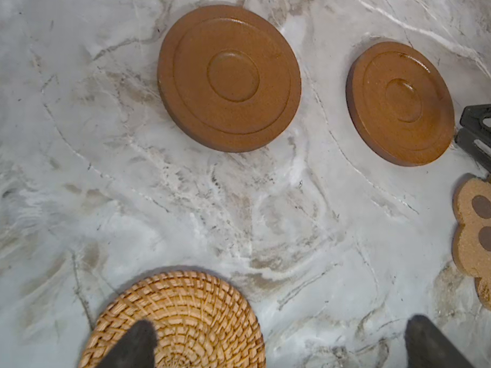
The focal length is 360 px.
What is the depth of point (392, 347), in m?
0.26
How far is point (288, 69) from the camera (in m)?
0.29
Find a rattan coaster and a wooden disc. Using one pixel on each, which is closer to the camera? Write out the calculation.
Rattan coaster: pixel (211, 364), depth ≈ 21.6 cm
Wooden disc: pixel (229, 67), depth ≈ 27.4 cm
Compare the depths: 21.6 < 27.4
Answer: rattan coaster
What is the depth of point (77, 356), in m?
0.20
